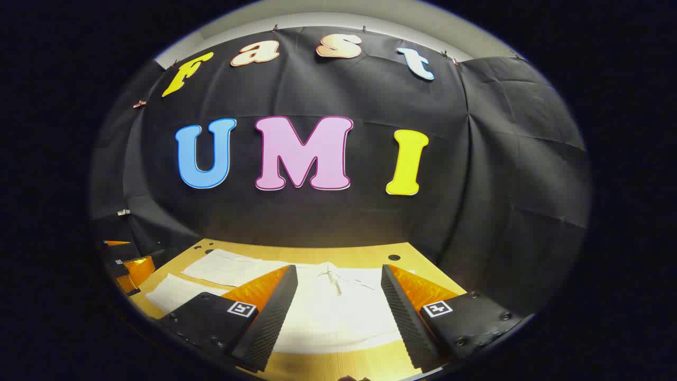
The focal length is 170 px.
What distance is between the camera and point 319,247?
728mm

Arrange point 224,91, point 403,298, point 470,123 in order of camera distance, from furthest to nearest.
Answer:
1. point 470,123
2. point 224,91
3. point 403,298

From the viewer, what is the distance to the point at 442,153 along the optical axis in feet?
2.172

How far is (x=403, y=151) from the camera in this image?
620mm

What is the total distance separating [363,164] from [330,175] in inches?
5.28

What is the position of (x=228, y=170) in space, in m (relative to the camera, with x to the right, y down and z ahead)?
(-0.424, -0.104, 0.539)

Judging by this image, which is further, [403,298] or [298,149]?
[298,149]

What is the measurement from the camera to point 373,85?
51.8cm

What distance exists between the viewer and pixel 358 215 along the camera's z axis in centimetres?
68.8

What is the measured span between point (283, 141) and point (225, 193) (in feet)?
1.130

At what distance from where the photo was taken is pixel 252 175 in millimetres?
566

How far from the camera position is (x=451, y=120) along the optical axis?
61.6 centimetres

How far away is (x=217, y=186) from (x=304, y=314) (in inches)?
23.83

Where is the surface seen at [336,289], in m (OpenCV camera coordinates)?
(-0.011, 0.333, 0.448)

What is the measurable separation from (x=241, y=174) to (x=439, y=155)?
2.773 feet

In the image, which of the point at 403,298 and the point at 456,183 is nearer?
the point at 403,298

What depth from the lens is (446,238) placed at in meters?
0.808

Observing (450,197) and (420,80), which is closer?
(420,80)

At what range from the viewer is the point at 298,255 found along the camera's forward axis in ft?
2.149

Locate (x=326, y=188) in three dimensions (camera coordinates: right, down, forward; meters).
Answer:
(-0.048, -0.025, 0.620)

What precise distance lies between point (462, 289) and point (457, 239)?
437mm

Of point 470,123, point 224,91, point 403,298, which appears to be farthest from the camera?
point 470,123

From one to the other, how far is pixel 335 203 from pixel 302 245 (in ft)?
0.874
